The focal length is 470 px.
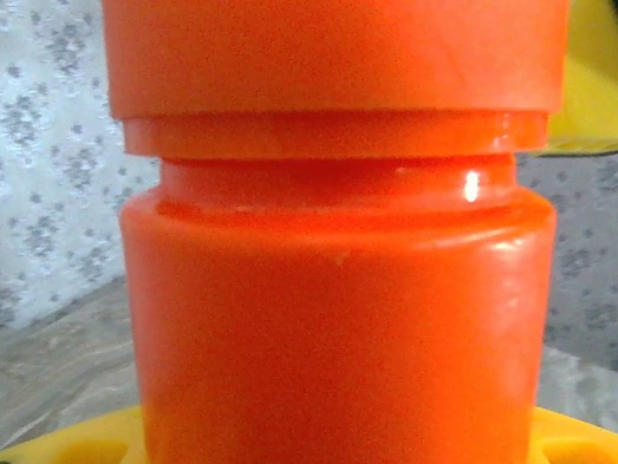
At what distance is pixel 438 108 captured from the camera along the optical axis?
0.042 meters

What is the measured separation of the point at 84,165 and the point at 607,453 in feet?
1.906

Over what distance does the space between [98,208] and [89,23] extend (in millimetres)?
211

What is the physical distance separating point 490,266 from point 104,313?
0.598m

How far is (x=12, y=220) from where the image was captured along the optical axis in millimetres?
490

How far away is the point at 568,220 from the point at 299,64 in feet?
2.198

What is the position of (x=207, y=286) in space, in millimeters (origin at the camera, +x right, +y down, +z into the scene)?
(-10, 5, 46)

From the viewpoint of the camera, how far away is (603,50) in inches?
5.50

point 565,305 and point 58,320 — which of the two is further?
point 565,305

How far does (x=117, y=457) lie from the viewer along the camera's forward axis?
0.069 metres

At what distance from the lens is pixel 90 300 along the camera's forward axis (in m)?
0.593

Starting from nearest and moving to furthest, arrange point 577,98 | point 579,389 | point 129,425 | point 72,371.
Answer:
point 129,425 < point 577,98 < point 72,371 < point 579,389

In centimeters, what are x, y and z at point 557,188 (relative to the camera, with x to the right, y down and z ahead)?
(33.2, -5.8, 60.5)

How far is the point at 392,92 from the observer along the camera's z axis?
41mm

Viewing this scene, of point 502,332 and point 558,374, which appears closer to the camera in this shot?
point 502,332

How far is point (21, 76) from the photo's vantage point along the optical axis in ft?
1.502

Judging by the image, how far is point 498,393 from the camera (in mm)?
49

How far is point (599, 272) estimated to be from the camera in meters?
0.612

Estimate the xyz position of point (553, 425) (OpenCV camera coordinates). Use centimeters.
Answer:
(3.8, 3.0, 7.0)

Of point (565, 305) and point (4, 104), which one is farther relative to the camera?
point (565, 305)

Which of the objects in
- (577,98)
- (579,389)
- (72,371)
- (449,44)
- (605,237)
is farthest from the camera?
(605,237)

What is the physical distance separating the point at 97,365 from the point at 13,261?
0.144 metres
